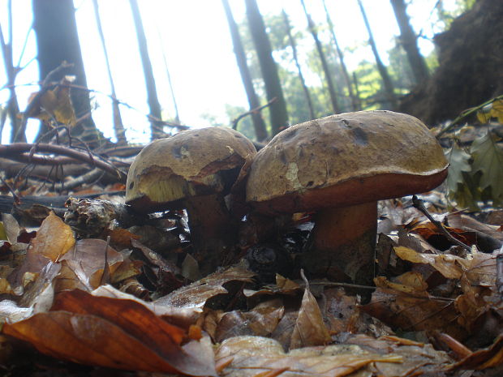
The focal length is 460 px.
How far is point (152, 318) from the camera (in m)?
0.174
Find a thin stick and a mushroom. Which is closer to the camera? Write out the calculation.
Thin stick: pixel (437, 224), depth: about 30.5 cm
Mushroom: pixel (345, 181), depth: about 23.5 cm
Comparison: 23.5 < 30.5
Closer: mushroom
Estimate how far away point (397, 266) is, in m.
0.288
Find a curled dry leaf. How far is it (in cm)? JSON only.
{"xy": [113, 336], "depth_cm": 16.9}
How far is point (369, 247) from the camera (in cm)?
28.5
